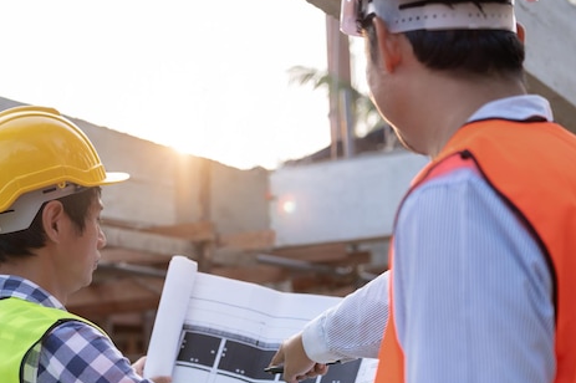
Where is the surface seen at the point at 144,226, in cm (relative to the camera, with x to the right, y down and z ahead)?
(-110, 27, 771)

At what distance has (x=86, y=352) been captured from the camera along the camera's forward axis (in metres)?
1.86

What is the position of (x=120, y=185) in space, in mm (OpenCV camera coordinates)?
(-1230, -41, 7362)

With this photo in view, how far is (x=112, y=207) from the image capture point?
7263 millimetres

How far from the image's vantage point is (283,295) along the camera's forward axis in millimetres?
2232

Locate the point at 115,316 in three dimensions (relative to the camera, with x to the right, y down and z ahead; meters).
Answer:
(-2.13, 1.54, 12.36)

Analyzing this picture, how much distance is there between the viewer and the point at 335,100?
15.6 m

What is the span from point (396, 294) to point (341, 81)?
608 inches

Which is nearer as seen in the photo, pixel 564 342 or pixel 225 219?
pixel 564 342

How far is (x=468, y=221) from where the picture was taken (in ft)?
3.41

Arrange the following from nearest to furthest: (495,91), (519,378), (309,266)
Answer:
(519,378) → (495,91) → (309,266)

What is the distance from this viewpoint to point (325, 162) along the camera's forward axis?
27.6 ft

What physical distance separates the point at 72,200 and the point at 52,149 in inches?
4.9

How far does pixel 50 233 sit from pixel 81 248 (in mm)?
75

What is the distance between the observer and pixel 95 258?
226 cm

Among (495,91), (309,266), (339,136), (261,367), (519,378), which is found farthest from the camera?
(339,136)

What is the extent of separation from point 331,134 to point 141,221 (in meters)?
7.08

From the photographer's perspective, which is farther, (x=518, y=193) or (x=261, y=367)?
(x=261, y=367)

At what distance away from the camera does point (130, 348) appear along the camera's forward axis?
1365cm

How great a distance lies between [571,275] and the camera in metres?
1.06

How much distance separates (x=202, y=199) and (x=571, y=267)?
22.0 feet

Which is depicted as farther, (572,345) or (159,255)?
(159,255)

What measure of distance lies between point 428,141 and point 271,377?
1037 mm
